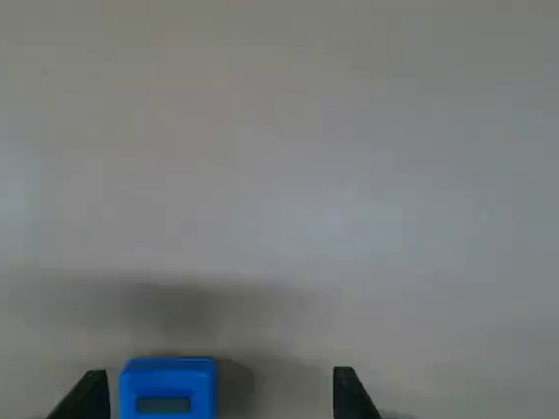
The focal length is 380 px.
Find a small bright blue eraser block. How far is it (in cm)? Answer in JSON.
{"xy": [166, 393], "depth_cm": 21.0}
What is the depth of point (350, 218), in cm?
24.4
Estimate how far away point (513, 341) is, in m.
0.23
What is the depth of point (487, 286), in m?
0.24
